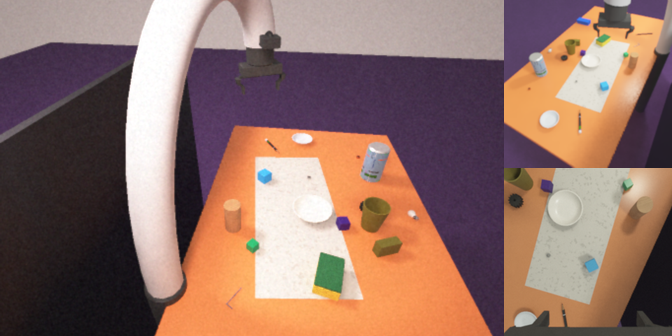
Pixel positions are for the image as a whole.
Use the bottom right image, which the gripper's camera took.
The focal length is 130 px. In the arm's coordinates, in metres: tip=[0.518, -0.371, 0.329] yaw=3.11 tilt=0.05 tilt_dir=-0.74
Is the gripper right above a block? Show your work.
Block: pixel (591, 265)
Spot straight below the gripper: (597, 267)
Offset right in the picture ≈ -0.017 m
Offset up in the picture ≈ 0.012 m
Picture right, in the arm's axes = (cos(yaw), sin(yaw)) = (cos(3.11), sin(3.11)) = (-1.000, 0.032)
Picture up, in the arm's axes = (-sin(yaw), cos(yaw)) = (-0.032, -1.000)
Move = offset right × picture right + offset up × picture up = -0.017 × (-1.000, 0.032) + 0.012 × (-0.032, -1.000) = (0.017, -0.013) m
New position = tip + move = (0.518, -0.371) + (0.017, -0.013) = (0.535, -0.384) m
Length of the move = √(0.017² + (-0.013)²) = 0.021 m
Lined up (within 0.02 m)? 0.021 ≥ 0.02, so no
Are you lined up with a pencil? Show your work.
Pencil: pixel (564, 316)
Spot straight below the gripper: (597, 267)
Offset right in the picture ≈ -0.109 m
Offset up in the picture ≈ -0.170 m
Picture right, in the arm's axes = (cos(yaw), sin(yaw)) = (cos(3.11), sin(3.11)) = (-1.000, 0.032)
Picture up, in the arm's axes = (-sin(yaw), cos(yaw)) = (-0.032, -1.000)
Move = offset right × picture right + offset up × picture up = -0.109 × (-1.000, 0.032) + (-0.170) × (-0.032, -1.000) = (0.114, 0.167) m
New position = tip + move = (0.518, -0.371) + (0.114, 0.167) = (0.632, -0.204) m
Length of the move = √(0.114² + 0.167²) = 0.202 m
Lined up (within 0.02 m)? 0.202 ≥ 0.02, so no
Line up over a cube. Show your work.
Cube: pixel (627, 184)
Spot straight below the gripper: (597, 267)
Offset right in the picture ≈ 0.090 m
Offset up in the picture ≈ 0.265 m
Picture right, in the arm's axes = (cos(yaw), sin(yaw)) = (cos(3.11), sin(3.11)) = (-1.000, 0.032)
Picture up, in the arm's axes = (-sin(yaw), cos(yaw)) = (-0.032, -1.000)
Move = offset right × picture right + offset up × picture up = 0.090 × (-1.000, 0.032) + 0.265 × (-0.032, -1.000) = (-0.098, -0.262) m
New position = tip + move = (0.518, -0.371) + (-0.098, -0.262) = (0.420, -0.633) m
Length of the move = √((-0.098)² + (-0.262)²) = 0.280 m
Lined up before moving (within 0.02 m)? 0.280 ≥ 0.02, so no
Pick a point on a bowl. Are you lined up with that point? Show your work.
Bowl: pixel (565, 207)
Spot straight below the gripper: (597, 267)
Offset right in the picture ≈ -0.108 m
Offset up in the picture ≈ 0.197 m
Picture right, in the arm's axes = (cos(yaw), sin(yaw)) = (cos(3.11), sin(3.11)) = (-1.000, 0.032)
Picture up, in the arm's axes = (-sin(yaw), cos(yaw)) = (-0.032, -1.000)
Move = offset right × picture right + offset up × picture up = -0.108 × (-1.000, 0.032) + 0.197 × (-0.032, -1.000) = (0.102, -0.200) m
New position = tip + move = (0.518, -0.371) + (0.102, -0.200) = (0.620, -0.571) m
Length of the move = √(0.102² + (-0.200)²) = 0.225 m
Lined up (within 0.02 m)? 0.225 ≥ 0.02, so no
